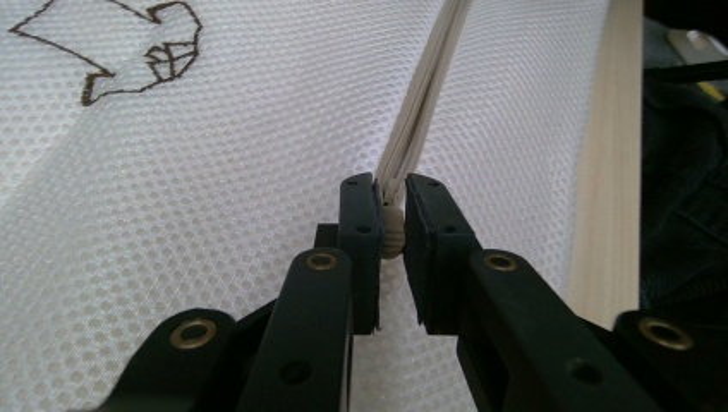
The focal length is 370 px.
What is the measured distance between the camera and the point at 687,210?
0.681ft

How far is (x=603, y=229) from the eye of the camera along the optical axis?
167 mm

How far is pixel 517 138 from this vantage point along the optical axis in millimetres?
175

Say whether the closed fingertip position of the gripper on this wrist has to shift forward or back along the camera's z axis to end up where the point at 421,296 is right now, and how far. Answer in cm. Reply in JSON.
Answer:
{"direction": "back", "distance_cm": 2.6}

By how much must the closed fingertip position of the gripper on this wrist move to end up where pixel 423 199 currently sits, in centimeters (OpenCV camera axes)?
(0.5, -0.4, -1.7)

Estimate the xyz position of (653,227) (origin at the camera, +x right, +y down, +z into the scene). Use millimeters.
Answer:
(154, 11, 197)

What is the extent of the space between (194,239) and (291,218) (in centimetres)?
3.4

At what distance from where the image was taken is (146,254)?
0.404 ft

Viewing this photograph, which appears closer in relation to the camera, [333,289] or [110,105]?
[333,289]

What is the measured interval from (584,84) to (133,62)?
215mm

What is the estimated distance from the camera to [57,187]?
0.411 feet

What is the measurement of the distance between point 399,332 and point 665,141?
0.211 metres

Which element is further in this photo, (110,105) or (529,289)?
(110,105)

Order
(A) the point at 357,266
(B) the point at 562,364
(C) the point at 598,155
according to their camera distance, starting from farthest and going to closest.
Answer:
(C) the point at 598,155 > (A) the point at 357,266 > (B) the point at 562,364

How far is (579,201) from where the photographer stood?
0.557 feet

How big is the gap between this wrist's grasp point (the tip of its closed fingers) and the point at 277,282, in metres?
0.050

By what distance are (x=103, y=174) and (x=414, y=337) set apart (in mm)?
123

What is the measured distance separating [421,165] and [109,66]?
129 millimetres

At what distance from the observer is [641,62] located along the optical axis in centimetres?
21.6

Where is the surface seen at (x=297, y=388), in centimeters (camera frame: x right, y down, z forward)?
(-0.9, 2.3, 4.8)

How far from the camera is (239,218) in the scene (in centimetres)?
13.4

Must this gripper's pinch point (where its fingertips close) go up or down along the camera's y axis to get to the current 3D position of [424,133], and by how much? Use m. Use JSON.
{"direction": "up", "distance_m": 0.034}

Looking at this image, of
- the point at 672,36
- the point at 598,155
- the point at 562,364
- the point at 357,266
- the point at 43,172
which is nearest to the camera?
the point at 562,364

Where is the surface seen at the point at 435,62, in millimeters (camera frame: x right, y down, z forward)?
(34, -69, 178)

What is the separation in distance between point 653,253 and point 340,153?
169 millimetres

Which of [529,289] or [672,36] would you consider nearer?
[529,289]

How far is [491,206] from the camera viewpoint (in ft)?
0.520
